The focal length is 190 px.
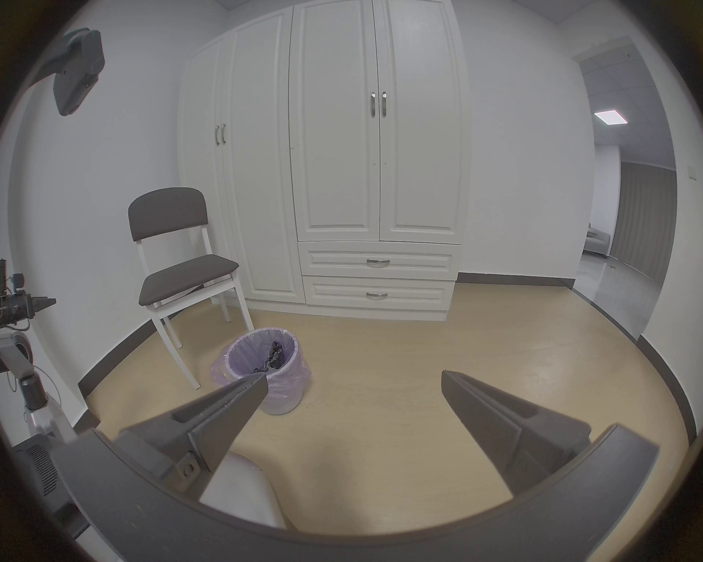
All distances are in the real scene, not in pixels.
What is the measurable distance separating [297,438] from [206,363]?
0.59 metres

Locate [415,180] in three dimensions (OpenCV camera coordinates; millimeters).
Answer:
(270, -428, 727)

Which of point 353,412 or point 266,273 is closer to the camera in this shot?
point 353,412

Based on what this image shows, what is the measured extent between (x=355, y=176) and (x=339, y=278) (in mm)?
494

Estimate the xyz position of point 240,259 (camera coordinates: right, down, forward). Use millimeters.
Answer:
(-646, -130, 1009)

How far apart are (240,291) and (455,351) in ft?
3.25

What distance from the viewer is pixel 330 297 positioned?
103.2 centimetres

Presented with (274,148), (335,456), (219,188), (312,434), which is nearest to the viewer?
(335,456)

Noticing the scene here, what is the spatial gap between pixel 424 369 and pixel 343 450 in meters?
0.45

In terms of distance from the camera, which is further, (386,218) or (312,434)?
(386,218)

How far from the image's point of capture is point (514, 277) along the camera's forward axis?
1361 millimetres

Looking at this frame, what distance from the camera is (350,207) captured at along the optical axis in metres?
0.81

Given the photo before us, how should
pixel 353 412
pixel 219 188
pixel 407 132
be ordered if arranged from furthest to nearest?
pixel 219 188 > pixel 407 132 > pixel 353 412

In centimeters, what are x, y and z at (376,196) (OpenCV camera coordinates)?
(10.9, -36.9, 78.0)

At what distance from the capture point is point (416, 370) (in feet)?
2.37

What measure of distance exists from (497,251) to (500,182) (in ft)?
1.80

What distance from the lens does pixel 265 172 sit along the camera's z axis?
78.4 cm

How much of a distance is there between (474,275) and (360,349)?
1.20 metres

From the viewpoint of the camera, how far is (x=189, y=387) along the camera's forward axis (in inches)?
23.27

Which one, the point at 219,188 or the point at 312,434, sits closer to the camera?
the point at 312,434

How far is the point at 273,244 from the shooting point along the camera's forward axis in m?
0.94

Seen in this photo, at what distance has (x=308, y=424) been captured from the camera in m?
0.53

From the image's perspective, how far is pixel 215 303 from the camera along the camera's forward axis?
1.22m
